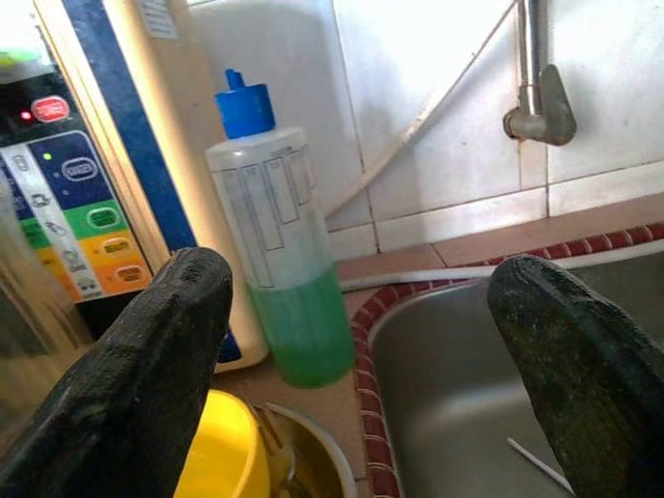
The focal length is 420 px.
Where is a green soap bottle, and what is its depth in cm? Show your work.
Location: (286, 260)
Endpoints: (239, 73), (311, 386)
Size in pixels = sqrt((311 - 239)^2 + (386 - 73)^2) = 321 px
Physical size ≈ 21.0 cm
Distance = focal length * physical size / size in pixels = 420 * 21.0 / 321 = 27.5 cm
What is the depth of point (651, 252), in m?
0.377
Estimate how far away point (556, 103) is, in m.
0.351
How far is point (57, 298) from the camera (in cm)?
25.2
